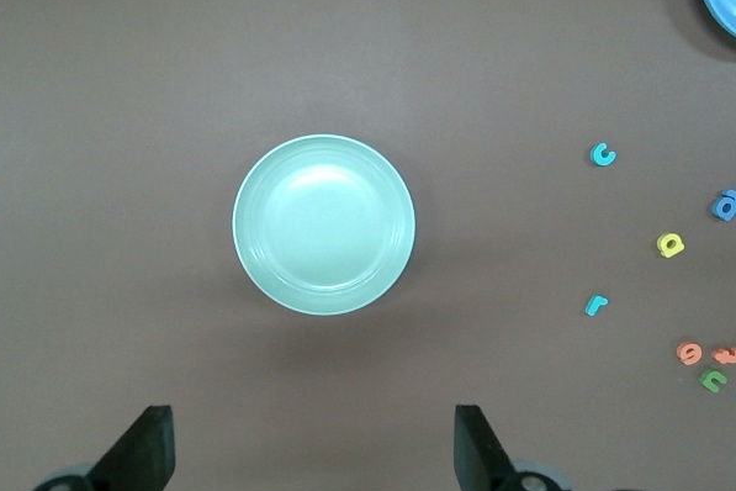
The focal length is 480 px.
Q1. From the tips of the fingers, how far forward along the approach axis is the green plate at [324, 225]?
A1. 375 millimeters.

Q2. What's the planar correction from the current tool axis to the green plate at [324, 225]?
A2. Left by 13 millimeters, up by 40 millimeters.

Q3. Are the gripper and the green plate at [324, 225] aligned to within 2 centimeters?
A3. No.

